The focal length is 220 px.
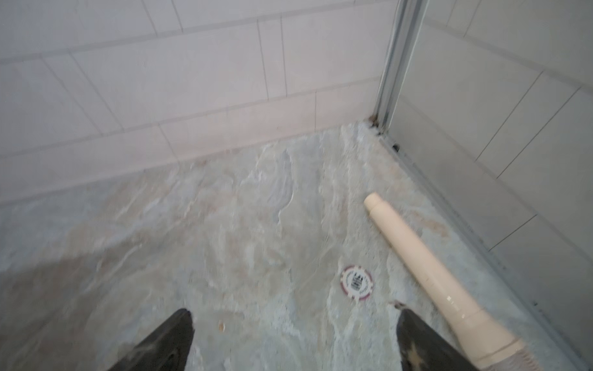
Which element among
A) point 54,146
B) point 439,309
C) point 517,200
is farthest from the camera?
point 54,146

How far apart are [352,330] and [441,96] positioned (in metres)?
0.37

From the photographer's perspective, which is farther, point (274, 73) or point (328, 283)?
point (274, 73)

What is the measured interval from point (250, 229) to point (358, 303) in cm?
17.7

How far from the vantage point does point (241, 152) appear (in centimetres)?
45.1

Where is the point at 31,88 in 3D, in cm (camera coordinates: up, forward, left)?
(13.6, 32.1, 39.6)

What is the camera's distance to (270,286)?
27.6 centimetres

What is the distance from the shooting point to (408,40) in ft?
1.33

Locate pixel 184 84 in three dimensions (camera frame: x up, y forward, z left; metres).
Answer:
(0.160, 0.377, 0.194)

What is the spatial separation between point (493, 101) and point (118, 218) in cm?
58.7

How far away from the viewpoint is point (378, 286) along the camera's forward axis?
270 mm

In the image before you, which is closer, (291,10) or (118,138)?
(291,10)

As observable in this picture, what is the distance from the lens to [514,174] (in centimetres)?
29.6

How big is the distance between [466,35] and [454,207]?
0.799 feet

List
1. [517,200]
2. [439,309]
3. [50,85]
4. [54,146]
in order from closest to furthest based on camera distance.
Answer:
1. [439,309]
2. [517,200]
3. [50,85]
4. [54,146]

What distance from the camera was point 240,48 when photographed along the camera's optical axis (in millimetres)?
366

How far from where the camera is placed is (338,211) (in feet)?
1.13

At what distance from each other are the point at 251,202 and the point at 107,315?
0.762 ft

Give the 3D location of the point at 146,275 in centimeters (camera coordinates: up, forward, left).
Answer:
(-11.7, 29.2, 21.1)

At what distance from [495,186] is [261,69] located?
0.41m

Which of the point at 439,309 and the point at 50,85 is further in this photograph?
the point at 50,85

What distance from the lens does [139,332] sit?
247mm

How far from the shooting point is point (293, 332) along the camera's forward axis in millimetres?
242
